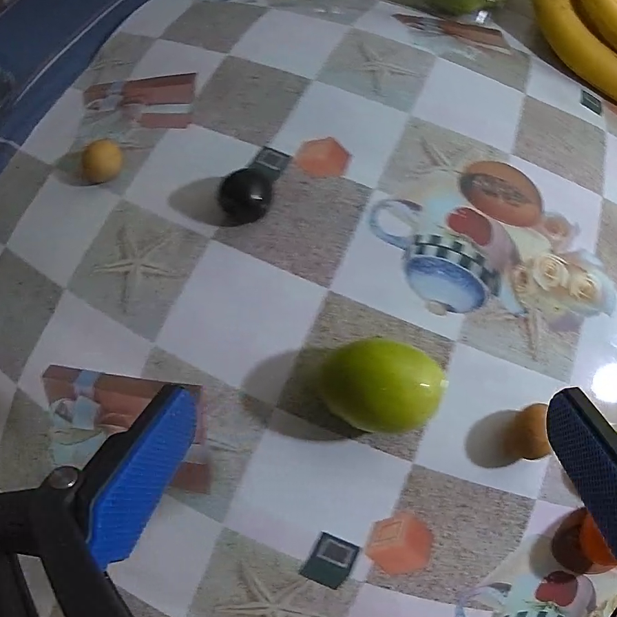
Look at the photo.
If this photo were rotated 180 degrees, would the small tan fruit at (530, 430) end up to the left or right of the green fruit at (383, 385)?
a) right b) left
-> b
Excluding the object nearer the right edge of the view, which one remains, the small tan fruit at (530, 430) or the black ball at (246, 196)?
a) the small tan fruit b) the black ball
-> b
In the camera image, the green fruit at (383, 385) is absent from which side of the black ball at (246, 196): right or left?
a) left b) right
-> a
